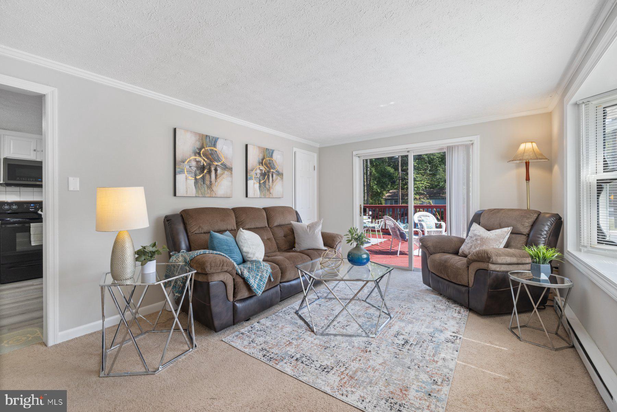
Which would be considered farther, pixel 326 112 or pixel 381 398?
pixel 326 112

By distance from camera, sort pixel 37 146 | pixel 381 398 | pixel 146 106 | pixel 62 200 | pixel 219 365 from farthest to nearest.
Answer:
pixel 37 146
pixel 146 106
pixel 62 200
pixel 219 365
pixel 381 398

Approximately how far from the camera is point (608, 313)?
5.63 feet

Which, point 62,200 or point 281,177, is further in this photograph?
point 281,177

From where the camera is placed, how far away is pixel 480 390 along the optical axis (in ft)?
5.24

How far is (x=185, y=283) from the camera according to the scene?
2.19 m

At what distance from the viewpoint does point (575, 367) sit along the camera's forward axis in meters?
1.80

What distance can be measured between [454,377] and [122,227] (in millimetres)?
2410

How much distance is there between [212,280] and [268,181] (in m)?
2.29

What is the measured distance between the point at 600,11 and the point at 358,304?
2851mm

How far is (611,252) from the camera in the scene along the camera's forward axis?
2.22m

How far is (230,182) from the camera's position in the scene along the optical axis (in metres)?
3.63

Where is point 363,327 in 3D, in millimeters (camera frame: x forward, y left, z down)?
(2393, -491, 1078)

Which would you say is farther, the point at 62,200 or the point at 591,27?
the point at 62,200

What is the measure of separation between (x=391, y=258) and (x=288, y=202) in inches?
87.8

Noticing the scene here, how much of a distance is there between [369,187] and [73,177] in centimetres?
428

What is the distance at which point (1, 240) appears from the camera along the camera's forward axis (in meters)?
3.75

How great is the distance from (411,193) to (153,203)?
3.60 meters

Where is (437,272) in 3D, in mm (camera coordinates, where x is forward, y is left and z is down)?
(3107, -1486, 762)

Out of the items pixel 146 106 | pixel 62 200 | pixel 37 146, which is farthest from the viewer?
pixel 37 146

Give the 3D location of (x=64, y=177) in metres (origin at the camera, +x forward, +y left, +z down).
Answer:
(2.25, 2.04, -0.24)

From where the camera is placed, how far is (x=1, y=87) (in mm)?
2031

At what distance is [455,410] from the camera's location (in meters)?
1.44
